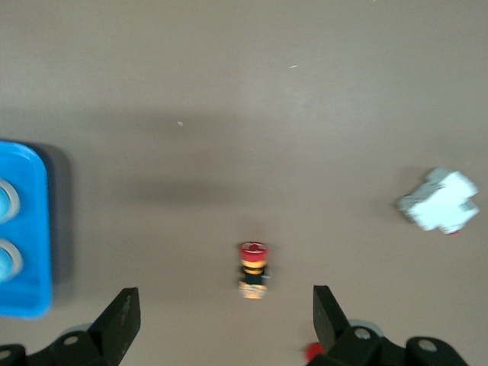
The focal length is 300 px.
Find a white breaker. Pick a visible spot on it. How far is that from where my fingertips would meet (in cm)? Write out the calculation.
Where the fingertips would meet: pixel (226, 291), depth ≈ 16.4 cm
White breaker: pixel (438, 199), depth ≈ 38.6 cm
Forward = object depth − fingertip depth = 38.6 − 16.4 = 22.2 cm
Right of the fingertips ≈ 26.6 cm
Down from the fingertips ≈ -4.0 cm
Distance = √(forward² + right² + down²) = √(22.2² + 26.6² + (-4.0)²) = 34.9 cm
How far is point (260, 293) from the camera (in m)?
0.433
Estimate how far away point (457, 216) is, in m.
0.391
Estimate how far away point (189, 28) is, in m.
0.374
